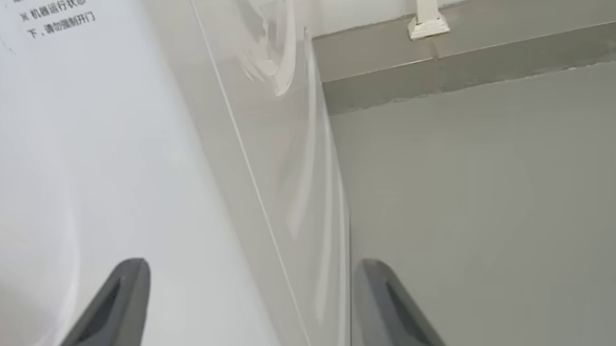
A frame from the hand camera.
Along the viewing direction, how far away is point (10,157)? Approx. 24.3 cm.
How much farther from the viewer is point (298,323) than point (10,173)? Approx. 8.9 cm.
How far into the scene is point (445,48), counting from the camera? Approx. 96.7 cm.
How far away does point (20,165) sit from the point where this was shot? Approx. 24.4 cm.
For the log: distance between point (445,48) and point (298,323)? Approx. 74.9 cm.
